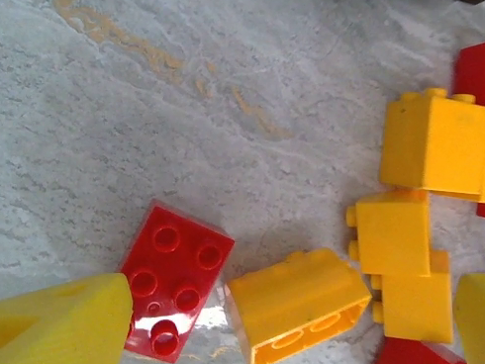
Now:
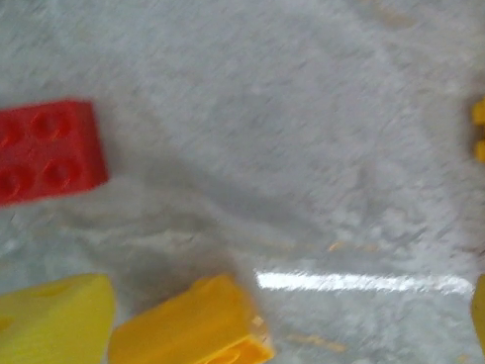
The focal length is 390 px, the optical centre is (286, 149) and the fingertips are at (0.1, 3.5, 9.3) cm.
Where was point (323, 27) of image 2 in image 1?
[208, 138]
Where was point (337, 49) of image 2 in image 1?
[221, 160]
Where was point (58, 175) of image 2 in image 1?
out of view
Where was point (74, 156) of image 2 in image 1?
out of view
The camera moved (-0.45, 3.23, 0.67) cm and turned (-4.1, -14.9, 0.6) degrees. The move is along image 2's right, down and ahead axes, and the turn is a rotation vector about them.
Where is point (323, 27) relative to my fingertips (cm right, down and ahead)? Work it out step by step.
In image 1: (208, 138)
Lens distortion: small
Corrected for the turn = (208, 138) rotated by (4.1, 14.9, -0.6) degrees = (310, 111)
Shift in y = 111 - 27 = 84 px
Pixels from centre = 111 - 149 = -38 px
Depth = (focal length * move down - pixels from centre * move ahead) / shift = (390 * 3.23 - (-38) * 0.67) / 84 = (1259.7 - (-25.46)) / 84 = 1285.16 / 84 = 15.3 cm
Right of the camera = (x - centre x) * depth / focal length = (323 - 286) * 15.3 / 390 = 1.5 cm
Down from the camera = (y - centre y) * depth / focal length = (27 - 149) * 15.3 / 390 = -4.8 cm
Offset = (right, down, depth) - fingertips = (1.5, -4.8, 15.3) - (0.1, 3.5, 9.3) = (1.4, -8.3, 6.0) cm
Would closing now pinch that exact spot? no
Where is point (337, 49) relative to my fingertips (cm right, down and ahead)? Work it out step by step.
In image 1: (221, 160)
Lens distortion: small
Corrected for the turn = (221, 160) rotated by (4.1, 14.9, -0.6) degrees = (323, 132)
Shift in y = 132 - 49 = 83 px
Pixels from centre = 132 - 149 = -17 px
Depth = (focal length * move down - pixels from centre * move ahead) / shift = (390 * 3.23 - (-17) * 0.67) / 83 = (1259.7 - (-11.39)) / 83 = 1271.09 / 83 = 15.3 cm
Right of the camera = (x - centre x) * depth / focal length = (337 - 286) * 15.3 / 390 = 2.0 cm
Down from the camera = (y - centre y) * depth / focal length = (49 - 149) * 15.3 / 390 = -3.9 cm
Offset = (right, down, depth) - fingertips = (2.0, -3.9, 15.3) - (0.1, 3.5, 9.3) = (1.9, -7.4, 6.0) cm
Would closing now pinch that exact spot? no
